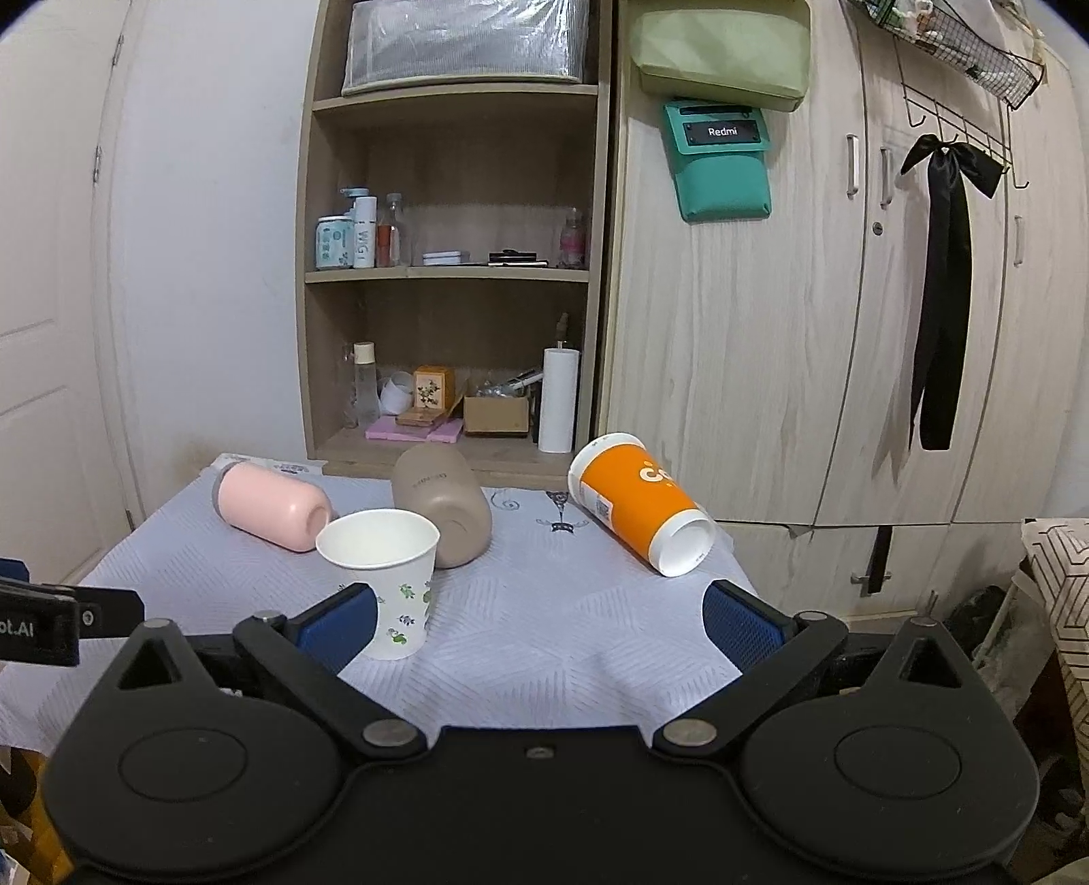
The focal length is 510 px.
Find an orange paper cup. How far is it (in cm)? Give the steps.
Location: (614, 477)
Edges: (616, 534), (668, 475)
Span in pixels = √((668 - 616)² + (534 - 475)²) = 79 px
True span ≈ 6.8 cm
Distance from the camera = focal length × true span / span in pixels = 510 × 6.8 / 79 = 43.9 cm
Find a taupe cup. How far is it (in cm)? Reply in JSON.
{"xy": [433, 480], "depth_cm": 38.4}
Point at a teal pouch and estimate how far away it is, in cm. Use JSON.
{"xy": [716, 146], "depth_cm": 52.8}
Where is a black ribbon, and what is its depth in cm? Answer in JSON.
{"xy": [943, 367], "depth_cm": 54.6}
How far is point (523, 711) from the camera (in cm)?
27.2
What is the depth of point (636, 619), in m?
0.357
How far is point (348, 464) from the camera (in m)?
0.813
